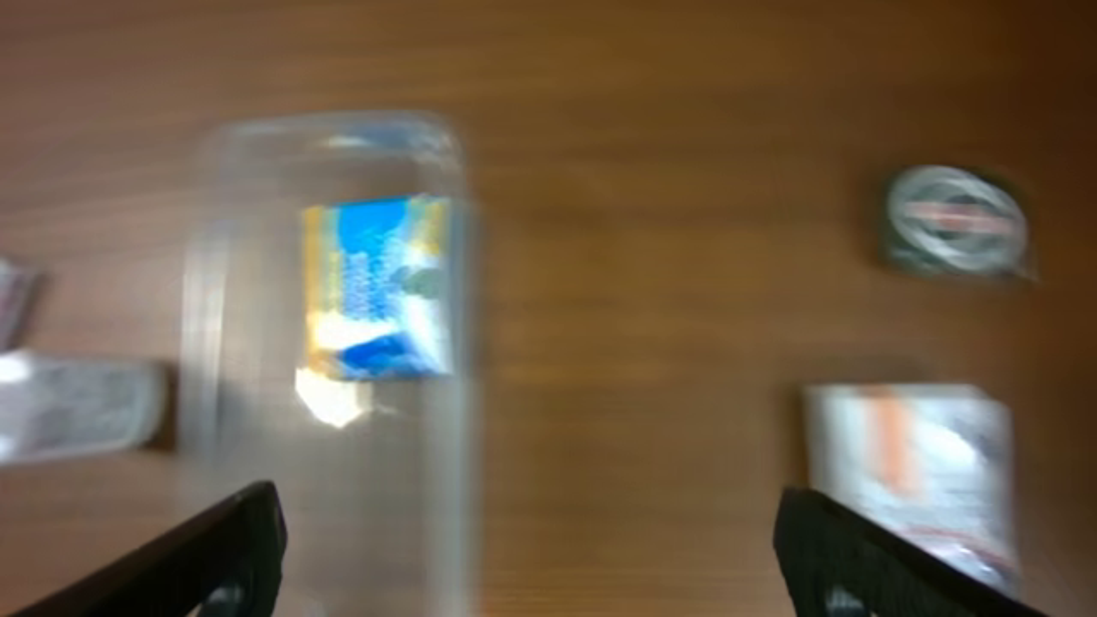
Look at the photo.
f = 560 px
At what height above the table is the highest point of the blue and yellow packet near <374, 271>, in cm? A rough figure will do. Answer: It reaches 4 centimetres.
